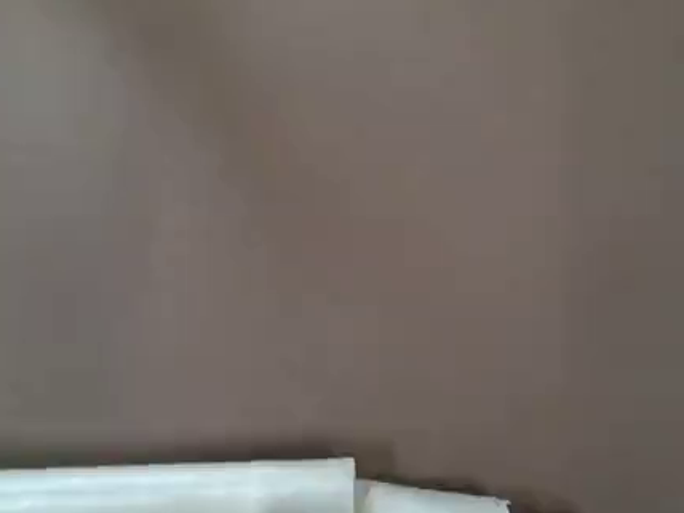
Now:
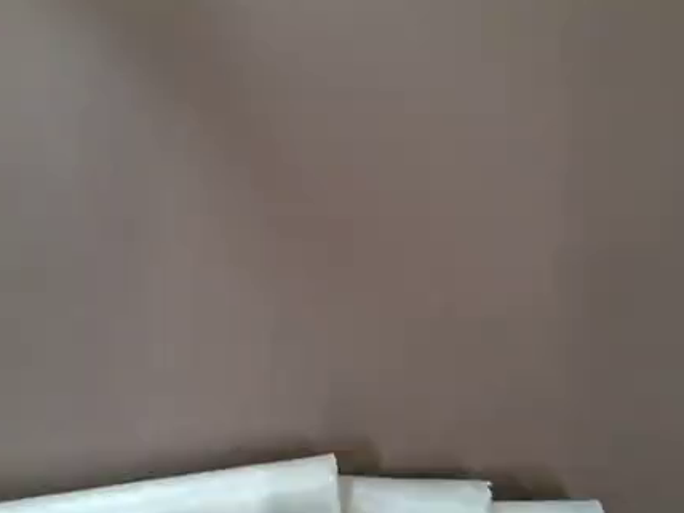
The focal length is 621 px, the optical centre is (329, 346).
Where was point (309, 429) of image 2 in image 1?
[314, 427]
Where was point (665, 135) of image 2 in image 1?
[672, 132]
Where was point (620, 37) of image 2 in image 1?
[626, 34]
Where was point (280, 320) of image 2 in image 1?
[285, 318]
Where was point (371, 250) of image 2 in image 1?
[377, 248]
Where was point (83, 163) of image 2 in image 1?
[87, 161]
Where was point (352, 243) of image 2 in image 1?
[357, 241]
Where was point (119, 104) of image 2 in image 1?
[123, 102]
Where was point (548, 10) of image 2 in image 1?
[554, 7]
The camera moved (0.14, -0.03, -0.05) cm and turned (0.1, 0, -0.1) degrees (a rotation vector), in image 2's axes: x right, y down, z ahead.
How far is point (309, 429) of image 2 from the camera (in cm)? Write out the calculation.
Same point in image 1: (314, 427)
Lens distortion: small
Corrected for the turn = (314, 427) rotated by (-0.1, 0, 0.1) degrees = (314, 428)
Shift in x = 314 - 309 = 5 px, too small to triangulate
Estimated depth ≈ 16.1 cm
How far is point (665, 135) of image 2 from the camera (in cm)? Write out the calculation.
Same point in image 1: (672, 132)
Lens distortion: small
Corrected for the turn = (672, 132) rotated by (-0.1, 0, 0.1) degrees = (672, 134)
Shift in x = 672 - 665 = 7 px, too small to triangulate
Estimated depth ≈ 16.1 cm
